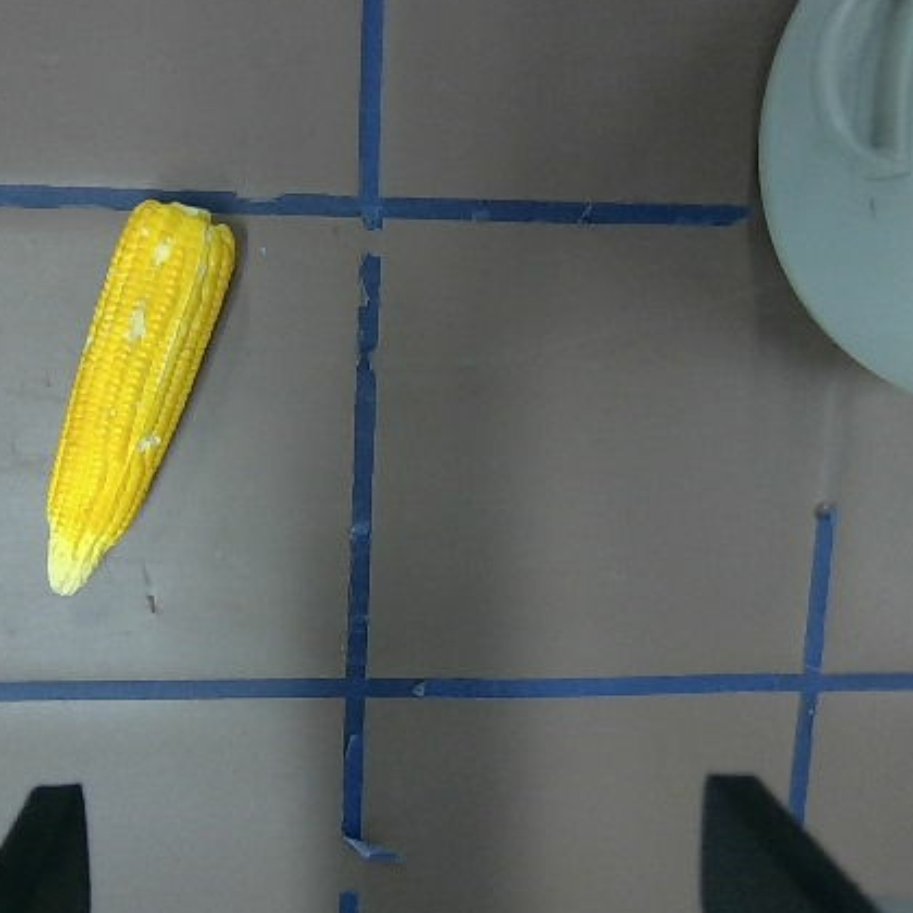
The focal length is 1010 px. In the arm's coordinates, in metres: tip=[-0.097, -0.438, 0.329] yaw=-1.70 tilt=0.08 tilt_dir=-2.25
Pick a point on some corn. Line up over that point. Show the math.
Corn: at (174, 259)
Going straight down, the gripper lands at: (284, 458)
Gap right in the image ≈ -0.048 m
Gap up in the image ≈ 0.095 m
Image right, in the arm's axes = (cos(yaw), sin(yaw)) = (cos(-1.70), sin(-1.70)) = (-0.129, -0.992)
Image up, in the arm's axes = (-sin(yaw), cos(yaw)) = (0.992, -0.129)
Move = gap right · image right + gap up · image up = -0.048 · (-0.129, -0.992) + 0.095 · (0.992, -0.129) = (0.100, 0.035) m
Goal = tip + move = (-0.097, -0.438) + (0.100, 0.035) = (0.003, -0.403) m
Length of the move = √(0.100² + 0.035²) = 0.106 m
Lined up already (within 0.02 m)? 0.106 ≥ 0.02, so no
